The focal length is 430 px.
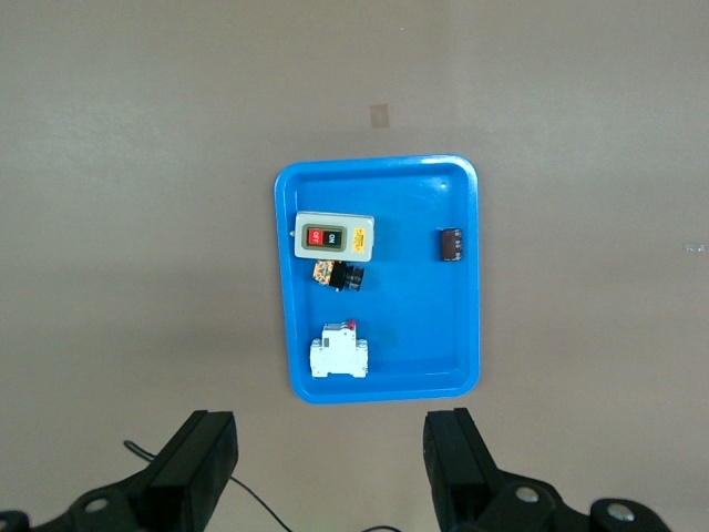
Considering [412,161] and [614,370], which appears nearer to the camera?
[412,161]

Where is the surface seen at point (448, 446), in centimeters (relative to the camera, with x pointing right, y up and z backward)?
(2.7, -5.3, -12.9)

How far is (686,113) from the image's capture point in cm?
56.7

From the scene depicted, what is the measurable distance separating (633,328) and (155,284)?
2.263 feet

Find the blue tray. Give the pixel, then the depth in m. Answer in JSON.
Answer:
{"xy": [411, 255], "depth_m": 0.599}

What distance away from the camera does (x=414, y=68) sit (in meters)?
0.56

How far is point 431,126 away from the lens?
22.39 inches

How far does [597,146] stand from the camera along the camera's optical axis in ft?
1.88

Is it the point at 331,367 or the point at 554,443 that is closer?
the point at 331,367

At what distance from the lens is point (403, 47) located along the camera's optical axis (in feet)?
1.81

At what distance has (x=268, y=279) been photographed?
1.983 feet

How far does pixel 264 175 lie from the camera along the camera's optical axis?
57.9 centimetres

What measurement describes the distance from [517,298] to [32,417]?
2.425 ft

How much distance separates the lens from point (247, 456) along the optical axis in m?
0.65

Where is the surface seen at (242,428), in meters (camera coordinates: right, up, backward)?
(-0.175, -0.237, -0.644)

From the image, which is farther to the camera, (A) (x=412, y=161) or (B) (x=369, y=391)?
(B) (x=369, y=391)

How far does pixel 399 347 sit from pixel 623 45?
0.50 meters

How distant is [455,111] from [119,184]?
1.522 ft
